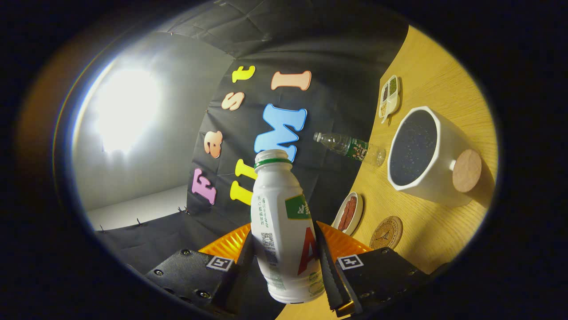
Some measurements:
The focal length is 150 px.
Question: How far back from the lens is the small divided tray at (390, 96)? (in inches)
Answer: About 12.3 inches.

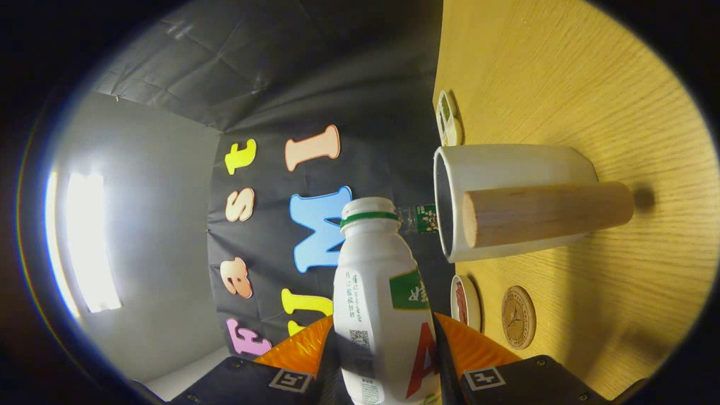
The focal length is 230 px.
Question: How far back from the lens is the spot at (324, 216)? (in inches)
Answer: About 33.8 inches.

